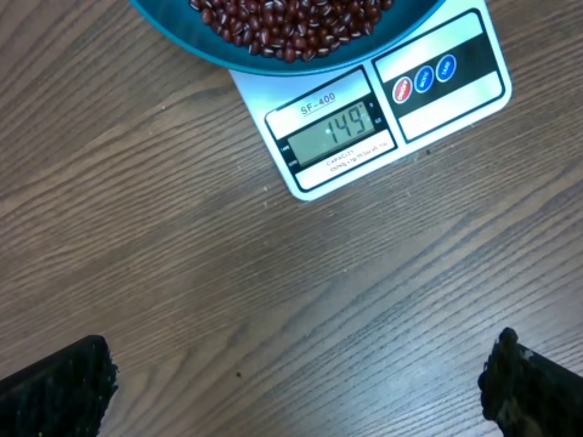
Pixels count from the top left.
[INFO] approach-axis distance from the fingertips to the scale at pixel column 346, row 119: 17.9 centimetres
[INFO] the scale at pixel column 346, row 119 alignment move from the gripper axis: right 2.5 centimetres, up 2.0 centimetres
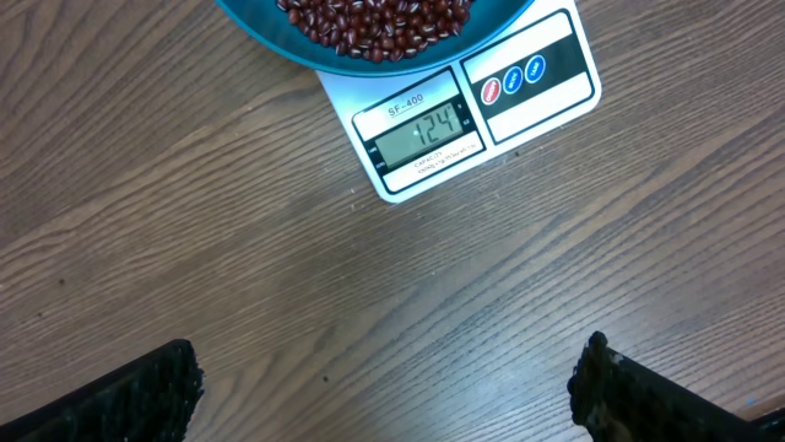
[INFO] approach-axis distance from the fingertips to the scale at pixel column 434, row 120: 17.9 centimetres
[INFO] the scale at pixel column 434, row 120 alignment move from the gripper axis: right 2.5 centimetres, up 2.0 centimetres
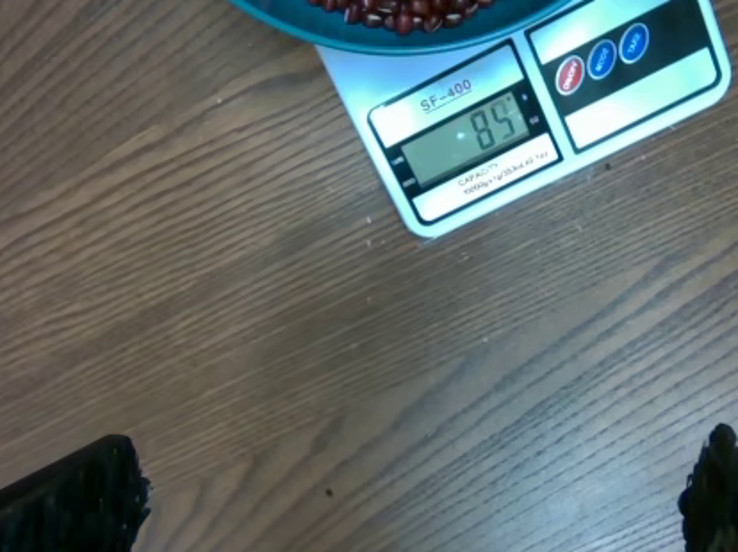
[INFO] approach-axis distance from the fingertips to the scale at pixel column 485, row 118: 17.8 centimetres
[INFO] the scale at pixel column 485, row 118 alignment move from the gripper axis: right 2.5 centimetres, up 2.0 centimetres
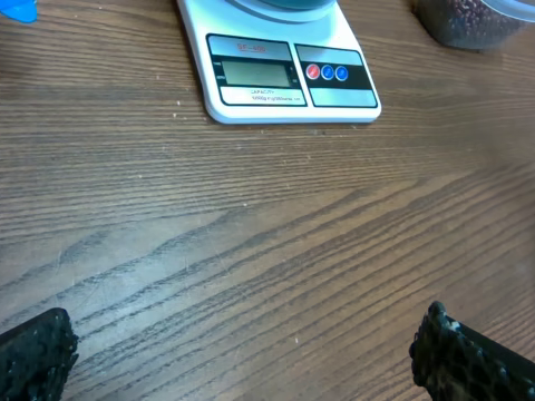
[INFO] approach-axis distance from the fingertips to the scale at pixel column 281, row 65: 21.0 centimetres
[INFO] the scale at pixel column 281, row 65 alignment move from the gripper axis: right 2.2 centimetres, up 4.5 centimetres
